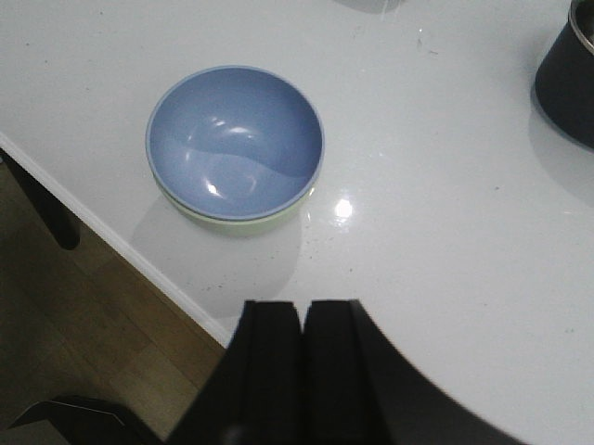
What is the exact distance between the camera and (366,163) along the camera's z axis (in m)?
0.438

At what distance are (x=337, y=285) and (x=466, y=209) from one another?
145 millimetres

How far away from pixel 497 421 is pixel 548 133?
0.987 feet

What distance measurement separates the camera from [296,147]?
1.265 ft

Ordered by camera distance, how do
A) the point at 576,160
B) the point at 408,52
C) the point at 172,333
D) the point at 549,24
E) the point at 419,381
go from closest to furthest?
the point at 419,381
the point at 576,160
the point at 408,52
the point at 549,24
the point at 172,333

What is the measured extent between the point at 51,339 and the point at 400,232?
0.982m

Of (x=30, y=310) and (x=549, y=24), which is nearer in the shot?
(x=549, y=24)

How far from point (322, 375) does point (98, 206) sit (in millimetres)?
354

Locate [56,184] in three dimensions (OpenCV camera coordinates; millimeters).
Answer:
(-207, -24, 402)

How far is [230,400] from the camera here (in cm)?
7.9

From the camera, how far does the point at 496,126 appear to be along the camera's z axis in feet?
1.562

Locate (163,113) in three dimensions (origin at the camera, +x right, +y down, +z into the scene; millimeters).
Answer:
(-102, -77, 360)

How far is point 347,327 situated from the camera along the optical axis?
100mm

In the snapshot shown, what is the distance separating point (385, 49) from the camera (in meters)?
0.530

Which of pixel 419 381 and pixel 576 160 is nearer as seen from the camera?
pixel 419 381

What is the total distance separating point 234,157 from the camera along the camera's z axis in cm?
40.7

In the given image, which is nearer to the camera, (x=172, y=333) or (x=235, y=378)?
(x=235, y=378)

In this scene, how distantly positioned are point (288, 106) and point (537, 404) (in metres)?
0.293

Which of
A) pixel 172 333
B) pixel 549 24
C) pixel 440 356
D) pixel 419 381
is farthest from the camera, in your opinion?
pixel 172 333

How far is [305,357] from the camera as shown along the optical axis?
0.093 metres

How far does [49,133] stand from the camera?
42.9 cm

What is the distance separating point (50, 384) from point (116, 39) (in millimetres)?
845

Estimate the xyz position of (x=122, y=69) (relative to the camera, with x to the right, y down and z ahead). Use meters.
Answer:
(-0.179, -0.148, 0.479)
